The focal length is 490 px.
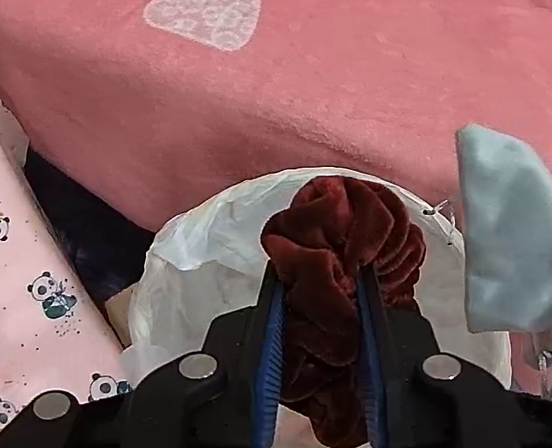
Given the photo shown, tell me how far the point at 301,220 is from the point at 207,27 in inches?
13.17

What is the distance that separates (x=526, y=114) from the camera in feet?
1.274

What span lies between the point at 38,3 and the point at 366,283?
17.43 inches

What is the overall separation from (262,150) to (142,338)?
188 mm

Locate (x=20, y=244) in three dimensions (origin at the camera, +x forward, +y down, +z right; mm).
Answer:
(313, 20, -182)

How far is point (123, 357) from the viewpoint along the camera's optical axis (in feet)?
0.889

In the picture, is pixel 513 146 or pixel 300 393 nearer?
pixel 300 393

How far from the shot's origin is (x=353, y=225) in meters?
0.112

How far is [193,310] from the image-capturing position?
13.01 inches

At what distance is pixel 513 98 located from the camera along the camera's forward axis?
1.301 ft

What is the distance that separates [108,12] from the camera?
15.36 inches

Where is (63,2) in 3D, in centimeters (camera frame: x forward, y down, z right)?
(39.5, -20.0, -20.7)

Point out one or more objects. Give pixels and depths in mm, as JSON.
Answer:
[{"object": "pink bed", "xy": [311, 45], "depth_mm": 401}, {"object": "maroon scrunchie", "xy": [339, 257], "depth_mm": 110}, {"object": "white-lined bin", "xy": [186, 265], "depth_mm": 306}]

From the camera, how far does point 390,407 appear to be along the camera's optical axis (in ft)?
0.242

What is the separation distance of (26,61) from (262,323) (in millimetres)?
458

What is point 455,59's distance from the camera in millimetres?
415

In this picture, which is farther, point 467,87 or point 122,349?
point 467,87

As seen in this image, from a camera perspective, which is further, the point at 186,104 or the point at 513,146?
the point at 186,104
